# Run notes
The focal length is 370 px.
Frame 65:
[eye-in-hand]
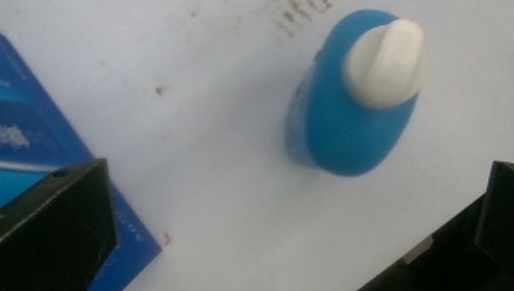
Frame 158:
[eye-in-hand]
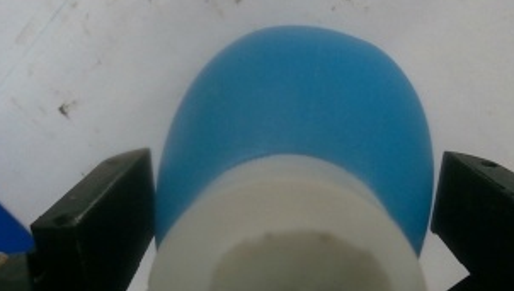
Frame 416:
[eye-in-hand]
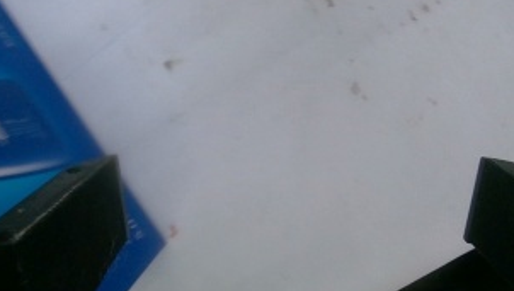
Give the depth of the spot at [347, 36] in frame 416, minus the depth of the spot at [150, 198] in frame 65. -6.4 centimetres
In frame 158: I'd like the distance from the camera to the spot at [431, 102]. 21.4 centimetres
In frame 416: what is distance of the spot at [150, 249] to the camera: 28.7 centimetres
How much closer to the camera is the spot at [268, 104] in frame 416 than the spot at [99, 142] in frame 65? 5.1 centimetres
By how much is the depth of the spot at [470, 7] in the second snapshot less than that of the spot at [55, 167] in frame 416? 3.4 centimetres
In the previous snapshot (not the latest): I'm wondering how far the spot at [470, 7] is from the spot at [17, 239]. 31.4 centimetres
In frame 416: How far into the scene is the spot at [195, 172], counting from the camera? 30.1 centimetres
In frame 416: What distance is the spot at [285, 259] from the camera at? 30.8 centimetres
